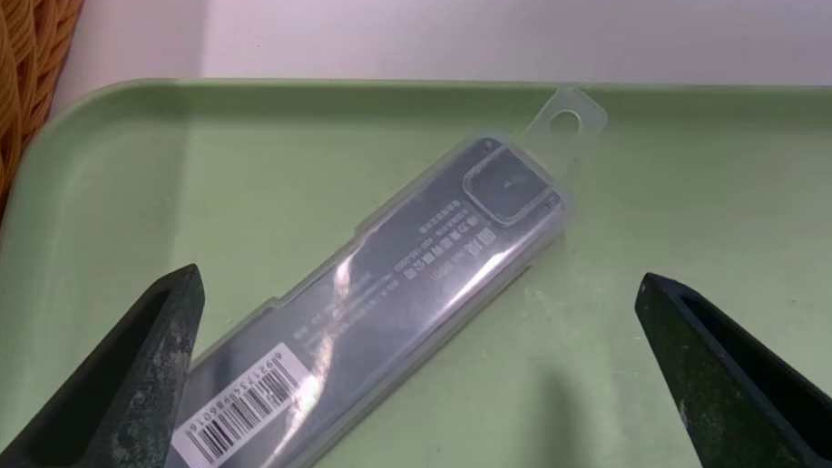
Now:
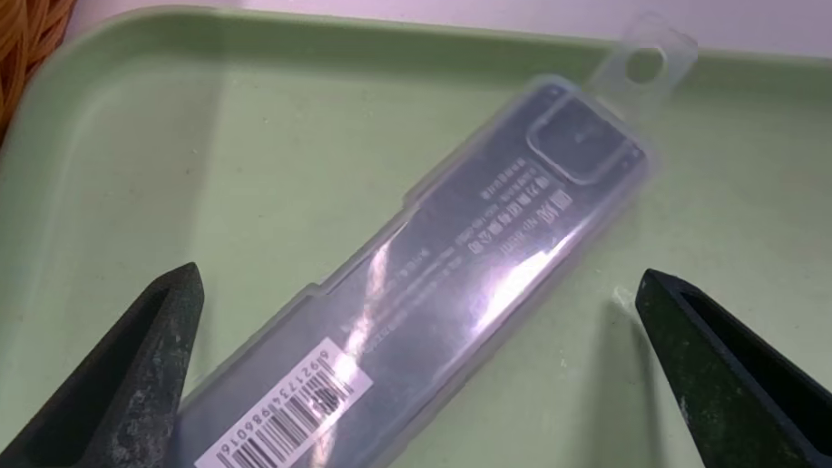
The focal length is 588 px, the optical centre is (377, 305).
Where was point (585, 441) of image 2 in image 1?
[504, 419]
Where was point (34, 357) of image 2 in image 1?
[42, 382]
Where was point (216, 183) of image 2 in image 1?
[187, 225]
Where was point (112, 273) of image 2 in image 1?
[103, 307]
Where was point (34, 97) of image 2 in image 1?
[30, 165]
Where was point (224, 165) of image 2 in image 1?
[193, 210]
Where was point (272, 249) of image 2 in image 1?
[237, 278]
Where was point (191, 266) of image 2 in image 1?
on the gripper
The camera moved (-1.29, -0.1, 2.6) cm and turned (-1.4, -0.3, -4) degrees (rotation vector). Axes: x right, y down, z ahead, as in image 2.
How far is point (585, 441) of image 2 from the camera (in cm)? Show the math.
Same point in image 1: (504, 419)
Lens distortion: small
With the camera's turn undone = (504, 419) rotated by (1.4, 0.3, 4) degrees = (499, 413)
Parallax in x = 499 - 585 = -86 px
Pixels from centre = 499 - 377 = 122 px
Depth = (focal length × move right - pixels from centre × move ahead) / parallax = (588 × (-1.29) - 122 × 2.6) / (-86) = (-758.52 - 317.2) / (-86) = -1075.72 / (-86) = 12.5 cm
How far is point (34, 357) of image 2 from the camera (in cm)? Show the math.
Same point in image 1: (42, 382)
Lens distortion: small
With the camera's turn undone = (42, 382) rotated by (1.4, 0.3, 4) degrees = (43, 344)
Parallax in y = 344 - 357 = -13 px
Pixels from centre = 344 - 305 = 39 px
Depth = (focal length × move down - pixels from centre × move ahead) / parallax = (588 × (-0.1) - 39 × 2.6) / (-13) = (-58.8 - 101.4) / (-13) = -160.2 / (-13) = 12.3 cm
